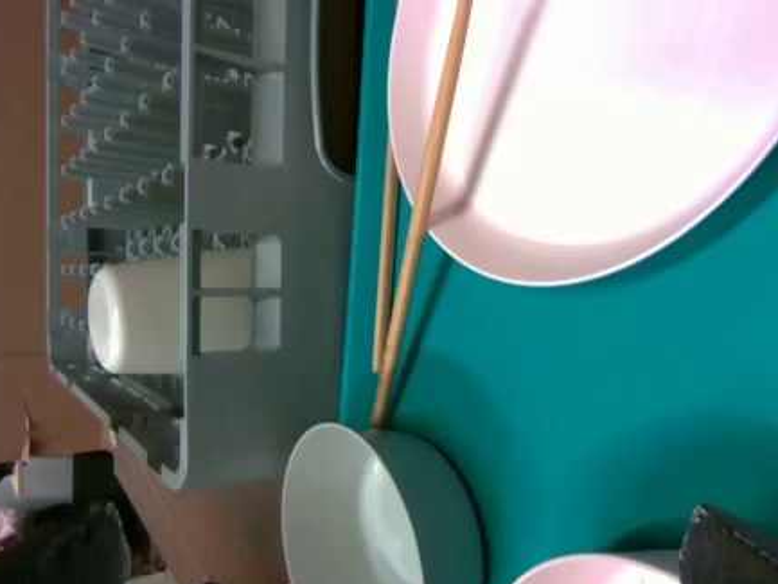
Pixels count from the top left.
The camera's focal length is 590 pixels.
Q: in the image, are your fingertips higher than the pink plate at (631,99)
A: No.
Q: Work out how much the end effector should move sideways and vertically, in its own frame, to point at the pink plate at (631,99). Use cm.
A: Right by 7.8 cm; up by 5.8 cm.
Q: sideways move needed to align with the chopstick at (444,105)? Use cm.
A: Right by 1.6 cm.
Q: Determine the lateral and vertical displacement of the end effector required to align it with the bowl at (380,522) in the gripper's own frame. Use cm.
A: Left by 1.3 cm; down by 16.3 cm.
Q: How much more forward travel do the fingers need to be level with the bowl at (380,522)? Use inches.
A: 6.9 in.
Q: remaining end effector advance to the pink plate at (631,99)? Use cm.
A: 14.1 cm.
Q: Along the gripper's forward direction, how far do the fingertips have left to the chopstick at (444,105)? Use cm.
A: 17.0 cm.
